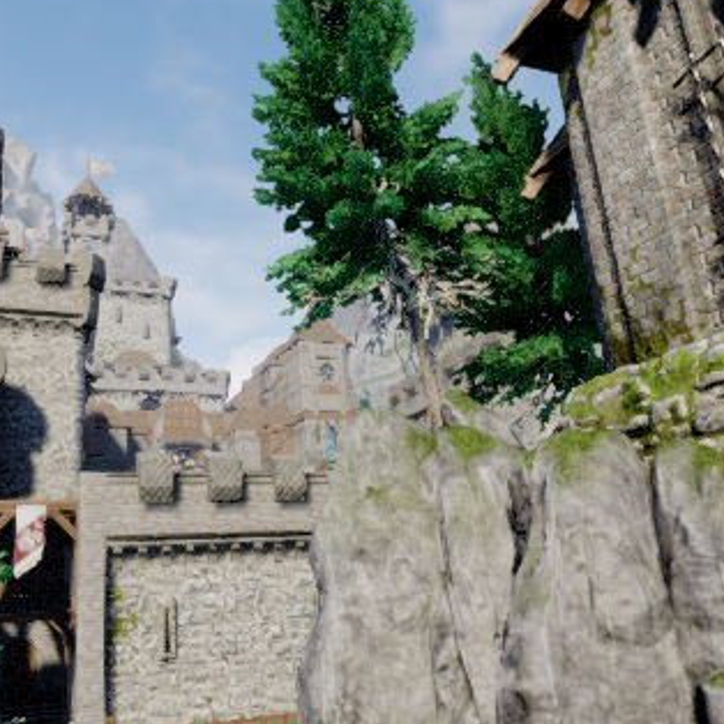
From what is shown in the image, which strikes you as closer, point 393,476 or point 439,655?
point 439,655

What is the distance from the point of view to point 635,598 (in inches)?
285

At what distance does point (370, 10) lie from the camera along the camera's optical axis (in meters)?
16.5

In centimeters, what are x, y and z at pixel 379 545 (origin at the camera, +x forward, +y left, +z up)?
(1107, -21, -275)

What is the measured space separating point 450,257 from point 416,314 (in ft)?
5.28

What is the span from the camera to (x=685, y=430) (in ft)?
28.9

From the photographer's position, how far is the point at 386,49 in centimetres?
1654

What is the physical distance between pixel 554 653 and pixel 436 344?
67.2 metres

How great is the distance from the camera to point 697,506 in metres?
7.27

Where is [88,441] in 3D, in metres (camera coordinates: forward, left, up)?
(70.97, 27.44, -7.96)

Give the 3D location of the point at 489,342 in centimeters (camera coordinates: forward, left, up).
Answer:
(5586, -915, 140)

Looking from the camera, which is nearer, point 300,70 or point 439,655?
point 439,655

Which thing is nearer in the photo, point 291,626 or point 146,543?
point 146,543

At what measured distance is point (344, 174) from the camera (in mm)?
16128

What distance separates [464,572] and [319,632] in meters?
2.24

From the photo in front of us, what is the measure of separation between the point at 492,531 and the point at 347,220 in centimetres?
729

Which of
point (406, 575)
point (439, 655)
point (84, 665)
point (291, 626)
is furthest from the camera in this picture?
point (291, 626)

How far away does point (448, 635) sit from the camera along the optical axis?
30.5ft

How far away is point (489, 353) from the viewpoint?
18.3 m

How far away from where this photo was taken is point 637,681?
6920 millimetres

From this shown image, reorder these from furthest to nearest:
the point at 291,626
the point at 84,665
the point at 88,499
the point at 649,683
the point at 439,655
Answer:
the point at 291,626, the point at 88,499, the point at 84,665, the point at 439,655, the point at 649,683

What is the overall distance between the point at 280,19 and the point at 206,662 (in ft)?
79.1

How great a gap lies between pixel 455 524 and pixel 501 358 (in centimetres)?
750
